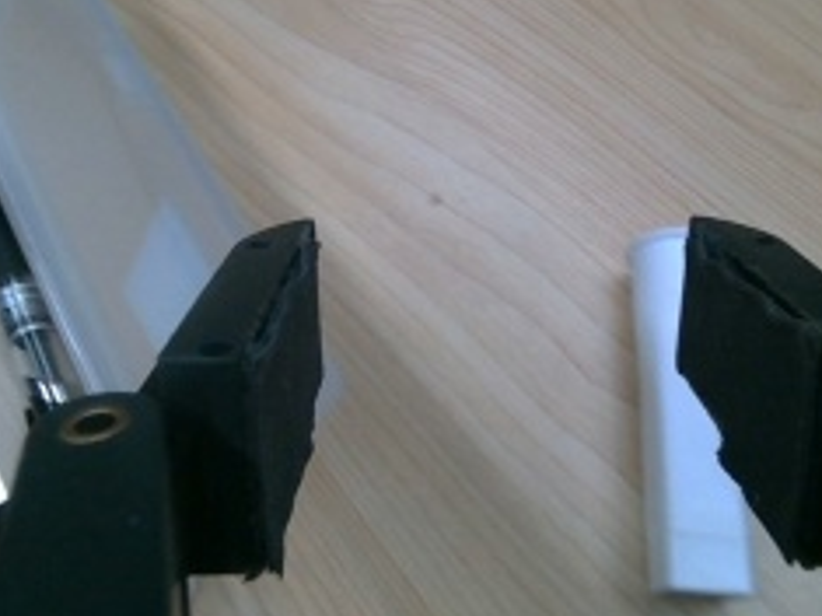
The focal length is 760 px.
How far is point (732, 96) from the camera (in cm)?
26.1
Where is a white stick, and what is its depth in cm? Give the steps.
Location: (690, 519)
Opposite edges: (674, 228), (702, 594)
Size in the image = sqrt((702 - 674)**2 + (594 - 228)**2) = 367 px
Actual size ~ 8.8 cm
Depth = focal length * actual size / size in the image = 760 * 8.8 / 367 = 18.2 cm
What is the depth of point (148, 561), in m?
0.053
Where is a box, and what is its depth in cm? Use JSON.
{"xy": [50, 99], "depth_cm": 25.1}
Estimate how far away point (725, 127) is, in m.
0.253
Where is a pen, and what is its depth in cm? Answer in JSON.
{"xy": [12, 288], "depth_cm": 20.5}
